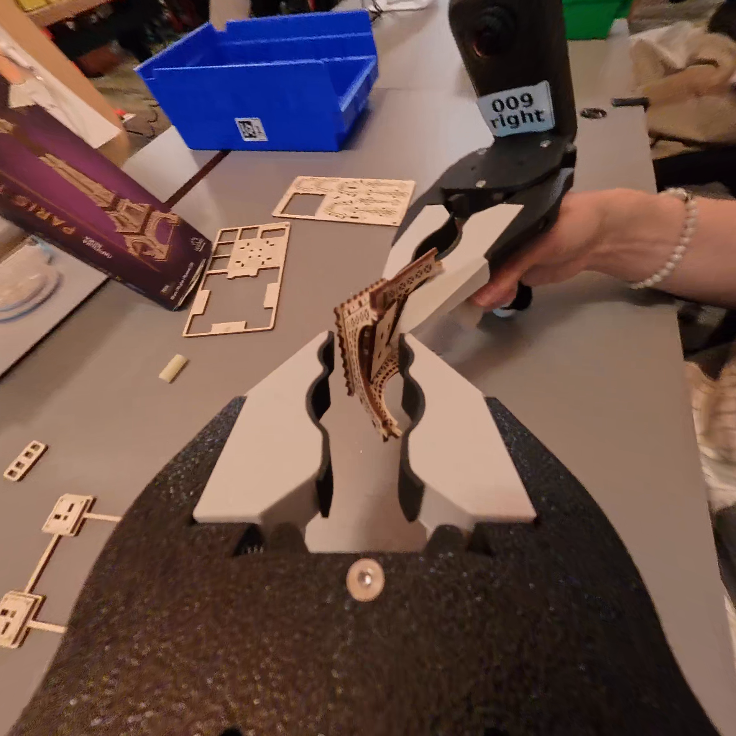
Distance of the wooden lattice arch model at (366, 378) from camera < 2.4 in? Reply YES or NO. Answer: NO.
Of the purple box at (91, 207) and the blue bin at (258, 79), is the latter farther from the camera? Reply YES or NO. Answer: YES.
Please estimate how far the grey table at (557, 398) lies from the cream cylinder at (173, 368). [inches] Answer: 12.4
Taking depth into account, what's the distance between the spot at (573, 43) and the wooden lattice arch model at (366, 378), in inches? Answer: 33.3
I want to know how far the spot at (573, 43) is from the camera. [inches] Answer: 22.8
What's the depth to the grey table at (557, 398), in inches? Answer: 9.0
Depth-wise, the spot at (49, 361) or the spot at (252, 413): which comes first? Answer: spot at (252, 413)
